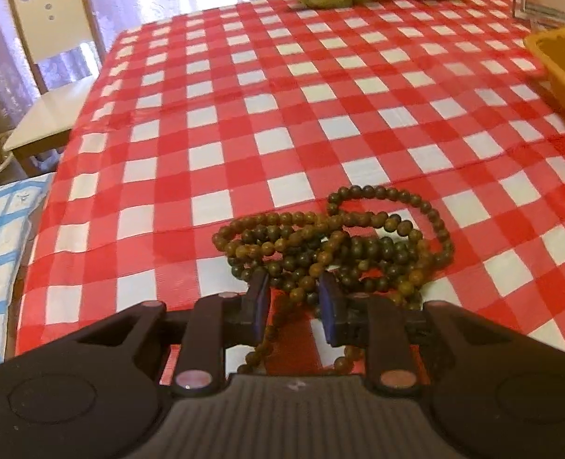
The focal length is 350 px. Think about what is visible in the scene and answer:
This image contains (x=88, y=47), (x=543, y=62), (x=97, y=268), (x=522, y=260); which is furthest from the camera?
(x=88, y=47)

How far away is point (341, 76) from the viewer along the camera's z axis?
31.4 cm

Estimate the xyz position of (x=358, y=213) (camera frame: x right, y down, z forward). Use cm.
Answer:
(4.6, -1.0, 20.9)

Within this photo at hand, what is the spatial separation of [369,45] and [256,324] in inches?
14.36

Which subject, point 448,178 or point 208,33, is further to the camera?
point 208,33

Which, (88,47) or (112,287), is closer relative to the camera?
(112,287)

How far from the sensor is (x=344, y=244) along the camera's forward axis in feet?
0.58

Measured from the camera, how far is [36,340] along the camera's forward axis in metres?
0.17

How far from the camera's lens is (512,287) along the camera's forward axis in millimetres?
168

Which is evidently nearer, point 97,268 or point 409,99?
point 97,268

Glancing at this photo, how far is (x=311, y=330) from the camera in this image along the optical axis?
17.1cm

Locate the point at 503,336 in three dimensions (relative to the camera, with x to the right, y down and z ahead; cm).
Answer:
(5.4, 2.8, 7.1)

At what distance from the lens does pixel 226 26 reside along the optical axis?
0.42 meters

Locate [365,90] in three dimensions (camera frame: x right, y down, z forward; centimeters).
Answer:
(7.7, -12.7, 29.6)

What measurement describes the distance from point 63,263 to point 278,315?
0.501 feet

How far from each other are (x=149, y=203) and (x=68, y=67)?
55.76 inches

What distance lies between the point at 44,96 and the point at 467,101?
1531 millimetres

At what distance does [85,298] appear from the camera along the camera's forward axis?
190mm

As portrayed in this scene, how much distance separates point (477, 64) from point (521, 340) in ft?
1.18

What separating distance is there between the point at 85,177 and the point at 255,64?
209 mm

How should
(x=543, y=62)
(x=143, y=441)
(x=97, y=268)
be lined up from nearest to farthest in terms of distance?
1. (x=143, y=441)
2. (x=97, y=268)
3. (x=543, y=62)

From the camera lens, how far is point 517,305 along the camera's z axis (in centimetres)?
16.1

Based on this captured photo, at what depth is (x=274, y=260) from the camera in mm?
184
